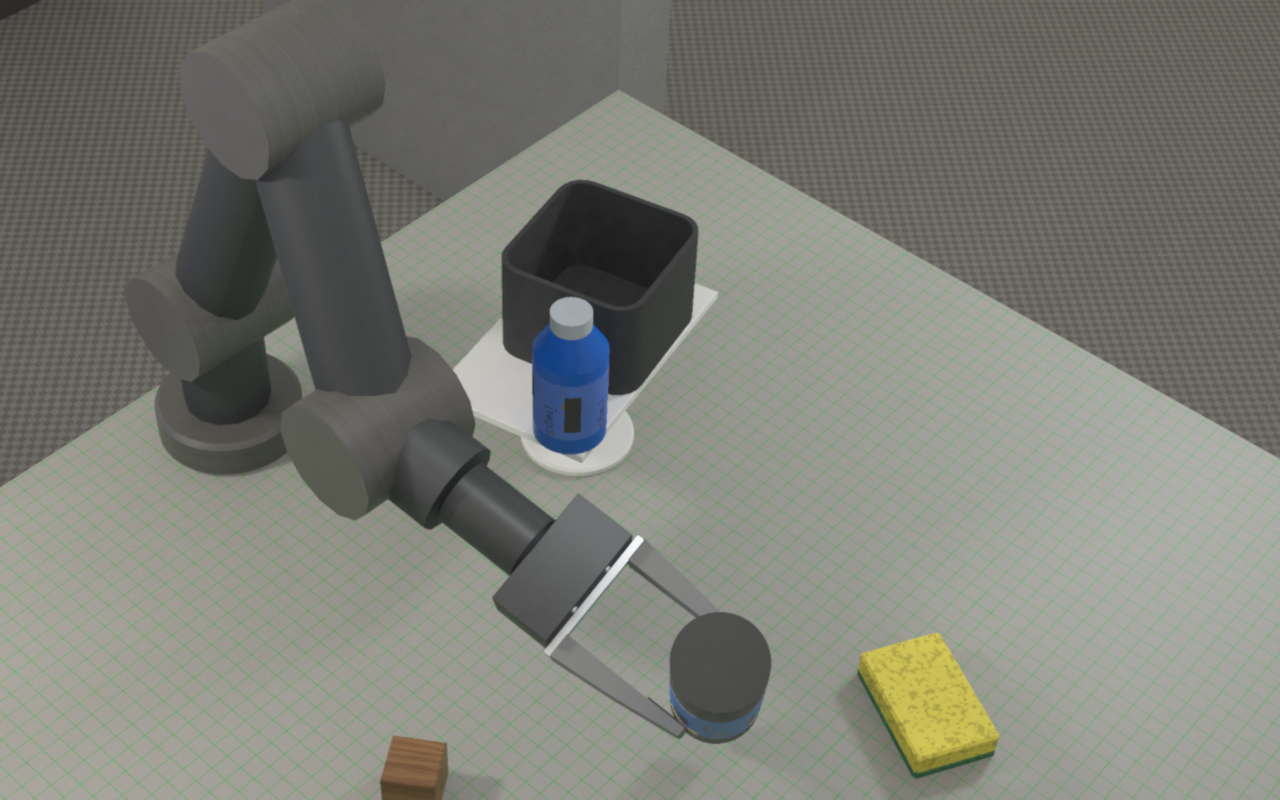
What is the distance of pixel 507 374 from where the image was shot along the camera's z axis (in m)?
1.507

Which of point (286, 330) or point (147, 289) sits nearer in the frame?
point (147, 289)

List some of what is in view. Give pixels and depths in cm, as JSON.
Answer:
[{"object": "bin", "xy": [606, 267], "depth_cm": 158.5}, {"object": "sponge", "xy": [927, 705], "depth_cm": 140.5}]

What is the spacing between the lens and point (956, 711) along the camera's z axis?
1402 millimetres

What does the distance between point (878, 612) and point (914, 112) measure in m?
1.815

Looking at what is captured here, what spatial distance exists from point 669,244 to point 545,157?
0.367 metres

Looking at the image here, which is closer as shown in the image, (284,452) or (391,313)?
(391,313)

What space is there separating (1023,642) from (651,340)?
35.6cm

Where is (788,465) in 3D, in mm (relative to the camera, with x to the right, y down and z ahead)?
(119, 53, 1598)

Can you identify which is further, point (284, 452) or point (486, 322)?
point (486, 322)

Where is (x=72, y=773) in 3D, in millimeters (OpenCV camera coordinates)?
(-390, 257, 1368)

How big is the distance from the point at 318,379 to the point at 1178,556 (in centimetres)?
68.6

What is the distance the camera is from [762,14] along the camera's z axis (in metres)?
3.361

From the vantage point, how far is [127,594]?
148.1 centimetres

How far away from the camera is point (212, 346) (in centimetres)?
147.0

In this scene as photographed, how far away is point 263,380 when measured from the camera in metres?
1.556

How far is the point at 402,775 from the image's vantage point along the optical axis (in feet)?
4.370

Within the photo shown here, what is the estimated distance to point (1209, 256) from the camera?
9.699 feet
